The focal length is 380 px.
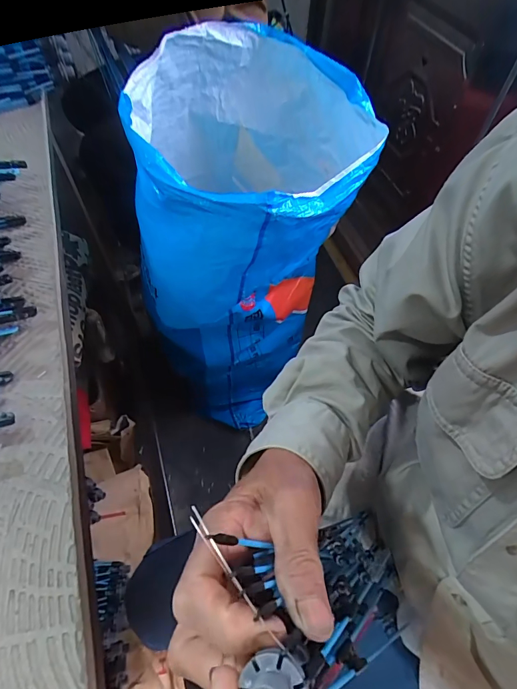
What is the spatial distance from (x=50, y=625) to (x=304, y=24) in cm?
150.0

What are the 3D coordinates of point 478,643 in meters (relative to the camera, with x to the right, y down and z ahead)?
(0.176, 0.239, 0.308)

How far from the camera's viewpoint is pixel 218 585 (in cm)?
15.8

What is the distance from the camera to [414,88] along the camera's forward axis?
1.035m

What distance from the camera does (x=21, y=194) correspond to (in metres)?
0.436

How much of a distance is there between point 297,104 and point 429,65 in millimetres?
533

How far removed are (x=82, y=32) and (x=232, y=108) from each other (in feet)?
1.076

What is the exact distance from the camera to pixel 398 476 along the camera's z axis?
36.7 cm

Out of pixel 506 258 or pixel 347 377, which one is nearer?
pixel 506 258

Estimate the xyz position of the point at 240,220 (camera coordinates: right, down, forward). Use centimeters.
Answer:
(-2.2, -15.0, 46.4)

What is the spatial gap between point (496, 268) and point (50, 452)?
321mm

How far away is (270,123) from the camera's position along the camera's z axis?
2.575ft

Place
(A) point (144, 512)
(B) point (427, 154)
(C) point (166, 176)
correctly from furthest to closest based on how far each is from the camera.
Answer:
1. (B) point (427, 154)
2. (A) point (144, 512)
3. (C) point (166, 176)

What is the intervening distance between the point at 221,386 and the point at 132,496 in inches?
12.77

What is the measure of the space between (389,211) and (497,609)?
1112 millimetres

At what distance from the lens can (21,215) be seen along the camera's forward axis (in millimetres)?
417

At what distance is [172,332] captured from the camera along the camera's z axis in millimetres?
723

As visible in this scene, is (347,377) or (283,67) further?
(283,67)

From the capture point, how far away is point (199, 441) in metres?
1.042

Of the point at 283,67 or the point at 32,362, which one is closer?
the point at 32,362

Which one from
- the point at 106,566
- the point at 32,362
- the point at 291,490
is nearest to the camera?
the point at 291,490

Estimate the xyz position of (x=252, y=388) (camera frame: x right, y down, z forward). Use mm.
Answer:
(-15, 118, 1037)

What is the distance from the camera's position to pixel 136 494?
0.838 meters
